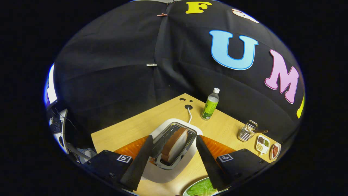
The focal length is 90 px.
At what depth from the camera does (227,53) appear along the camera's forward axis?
422 millimetres

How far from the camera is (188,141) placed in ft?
0.653

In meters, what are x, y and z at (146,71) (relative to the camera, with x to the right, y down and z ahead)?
(-0.264, -0.307, 0.720)

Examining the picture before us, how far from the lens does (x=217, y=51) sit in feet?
1.507

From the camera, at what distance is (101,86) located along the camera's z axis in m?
0.468

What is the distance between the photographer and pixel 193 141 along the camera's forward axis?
7.72 inches

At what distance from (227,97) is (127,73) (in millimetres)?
784

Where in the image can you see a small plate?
(275,151)

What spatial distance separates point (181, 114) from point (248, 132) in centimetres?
41.0

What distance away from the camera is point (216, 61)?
508 mm

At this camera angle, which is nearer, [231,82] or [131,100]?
[231,82]

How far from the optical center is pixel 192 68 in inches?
26.03

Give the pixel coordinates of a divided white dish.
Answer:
(262,144)

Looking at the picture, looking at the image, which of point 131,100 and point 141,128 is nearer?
point 141,128

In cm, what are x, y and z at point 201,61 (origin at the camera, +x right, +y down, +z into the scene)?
(18.5, -34.0, 58.3)

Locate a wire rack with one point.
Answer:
[246, 132]

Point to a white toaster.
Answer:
(166, 174)

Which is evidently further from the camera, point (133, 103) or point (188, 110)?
point (133, 103)

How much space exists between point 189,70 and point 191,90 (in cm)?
19.9

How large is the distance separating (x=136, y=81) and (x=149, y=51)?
0.330 metres

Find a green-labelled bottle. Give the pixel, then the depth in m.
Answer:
(210, 106), 0.450 m

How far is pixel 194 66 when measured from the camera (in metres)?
0.640
